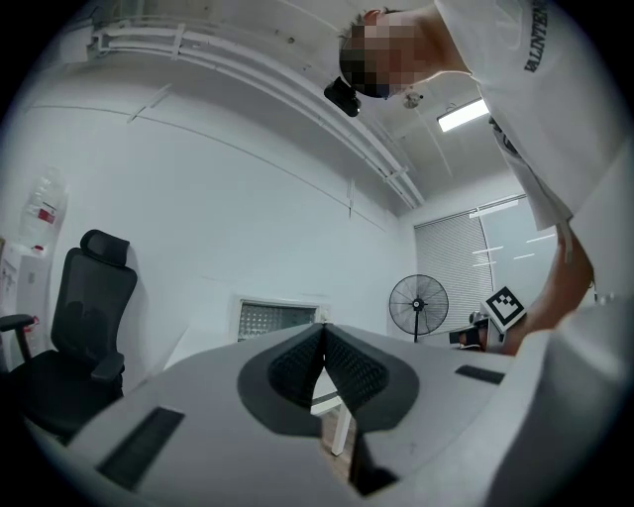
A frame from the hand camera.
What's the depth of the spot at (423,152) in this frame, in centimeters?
Approximately 216.7 cm.
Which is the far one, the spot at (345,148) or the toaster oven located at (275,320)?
The more distant is the spot at (345,148).
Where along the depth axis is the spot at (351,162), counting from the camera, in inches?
84.0 in from the camera.
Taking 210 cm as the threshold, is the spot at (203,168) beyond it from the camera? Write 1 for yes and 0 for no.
0
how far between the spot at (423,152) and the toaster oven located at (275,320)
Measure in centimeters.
Straight line: 346.2 cm.
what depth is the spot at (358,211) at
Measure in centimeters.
193.2 cm, roughly.
